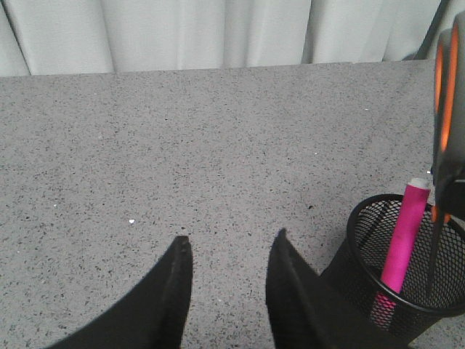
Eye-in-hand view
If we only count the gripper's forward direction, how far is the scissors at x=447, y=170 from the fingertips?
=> 0.083 metres
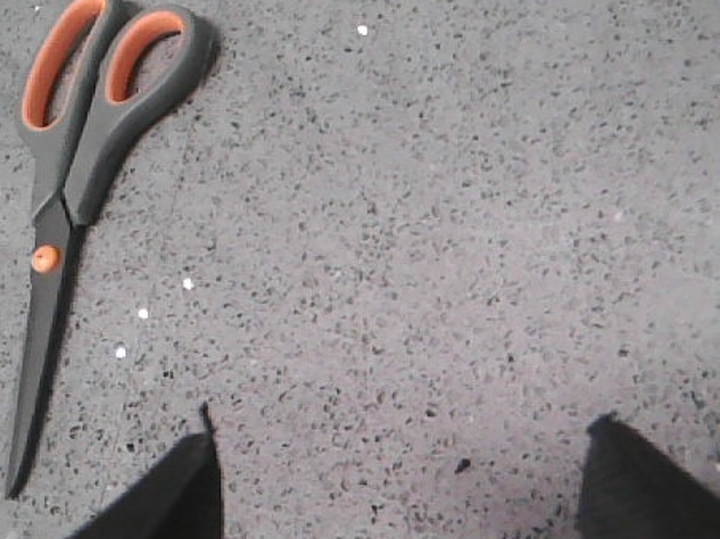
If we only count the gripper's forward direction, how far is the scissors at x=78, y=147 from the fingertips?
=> 0.196 metres
